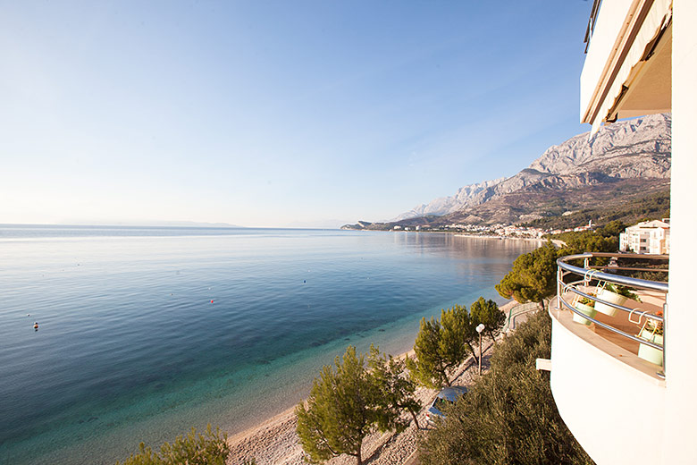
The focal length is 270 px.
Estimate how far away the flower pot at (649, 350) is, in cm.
186.5
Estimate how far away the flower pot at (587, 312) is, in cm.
278.1
